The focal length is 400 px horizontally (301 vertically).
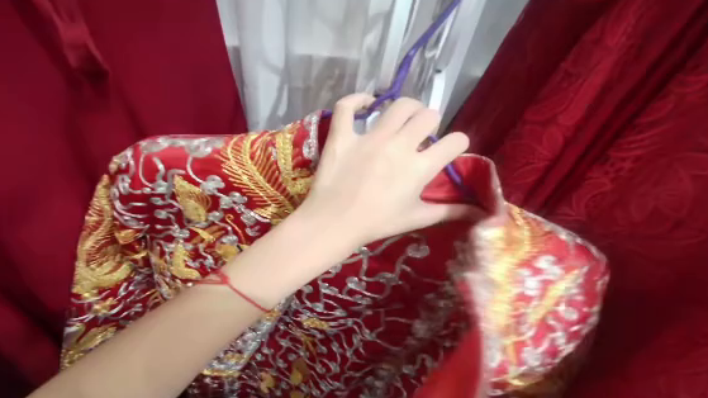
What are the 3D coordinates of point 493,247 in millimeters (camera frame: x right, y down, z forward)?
(75, 36, 218)

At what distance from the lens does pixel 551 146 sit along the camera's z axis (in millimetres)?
325

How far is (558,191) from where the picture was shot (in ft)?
1.093

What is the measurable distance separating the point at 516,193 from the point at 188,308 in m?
0.289

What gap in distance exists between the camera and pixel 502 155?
1.182 ft

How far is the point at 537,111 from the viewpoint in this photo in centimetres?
33.0

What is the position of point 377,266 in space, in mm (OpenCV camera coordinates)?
(18, 73, 317)

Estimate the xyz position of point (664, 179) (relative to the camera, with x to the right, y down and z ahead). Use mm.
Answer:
(196, -14, 267)

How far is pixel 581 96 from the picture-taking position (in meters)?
0.300

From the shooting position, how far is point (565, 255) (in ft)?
0.883

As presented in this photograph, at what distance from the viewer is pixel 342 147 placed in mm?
243

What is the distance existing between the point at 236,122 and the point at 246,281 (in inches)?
14.74

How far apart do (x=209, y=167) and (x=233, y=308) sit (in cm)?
13.9

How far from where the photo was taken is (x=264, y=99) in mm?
559

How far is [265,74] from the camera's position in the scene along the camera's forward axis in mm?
537
